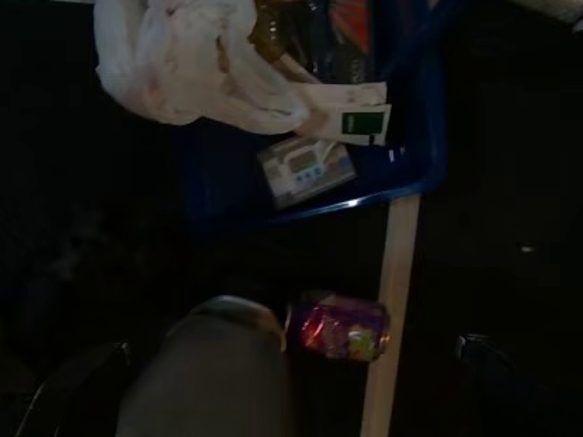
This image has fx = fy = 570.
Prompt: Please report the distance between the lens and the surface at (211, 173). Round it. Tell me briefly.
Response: I'd estimate 0.64 meters.

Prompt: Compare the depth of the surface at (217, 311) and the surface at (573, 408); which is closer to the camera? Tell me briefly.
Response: That's the surface at (573, 408).

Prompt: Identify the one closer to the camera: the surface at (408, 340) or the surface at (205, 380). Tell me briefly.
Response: Should be the surface at (205, 380).

